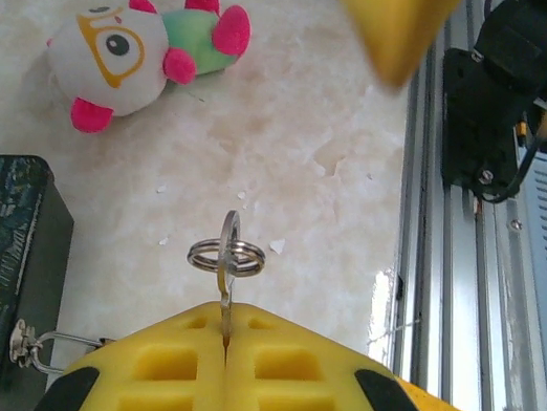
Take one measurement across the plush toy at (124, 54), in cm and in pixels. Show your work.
Real span ~ 21.0 cm
Edge pixels: (43, 96), (219, 6)
Span in pixels = sqrt((219 - 43)**2 + (96 - 6)**2) = 198 px
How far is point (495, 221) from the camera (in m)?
0.379
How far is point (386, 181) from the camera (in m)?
0.396
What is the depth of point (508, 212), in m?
0.384
